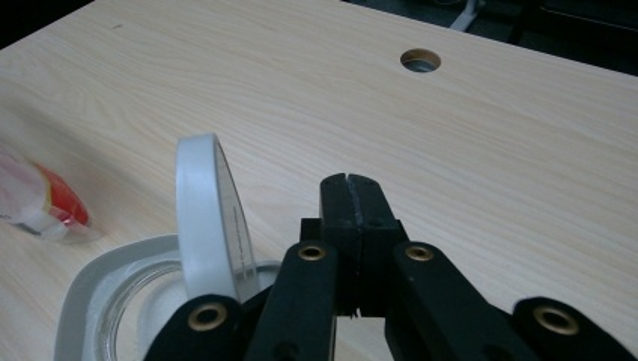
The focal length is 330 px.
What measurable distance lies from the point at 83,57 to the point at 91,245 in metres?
0.32

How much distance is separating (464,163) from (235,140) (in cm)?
23.4

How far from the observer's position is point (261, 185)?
1.039ft

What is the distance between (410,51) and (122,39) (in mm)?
414

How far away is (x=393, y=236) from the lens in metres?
0.08

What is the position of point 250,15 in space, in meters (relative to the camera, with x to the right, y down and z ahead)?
(-0.103, -0.250, 0.495)

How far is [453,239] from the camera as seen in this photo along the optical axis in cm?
27.3

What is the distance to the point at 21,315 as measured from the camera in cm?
25.9

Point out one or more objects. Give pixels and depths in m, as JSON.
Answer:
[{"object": "lid", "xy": [211, 218], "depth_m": 0.093}]

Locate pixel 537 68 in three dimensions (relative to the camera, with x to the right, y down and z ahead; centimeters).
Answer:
(26.2, -13.4, 38.8)

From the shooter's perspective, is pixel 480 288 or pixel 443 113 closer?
pixel 480 288

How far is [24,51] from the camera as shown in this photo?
18.78 inches

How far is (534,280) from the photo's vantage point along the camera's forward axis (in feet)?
0.82

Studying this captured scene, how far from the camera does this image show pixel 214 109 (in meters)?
0.38

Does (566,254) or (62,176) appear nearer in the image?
(566,254)

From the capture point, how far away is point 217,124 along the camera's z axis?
36.8 cm

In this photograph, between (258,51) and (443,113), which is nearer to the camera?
(443,113)

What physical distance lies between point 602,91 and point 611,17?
0.69 meters
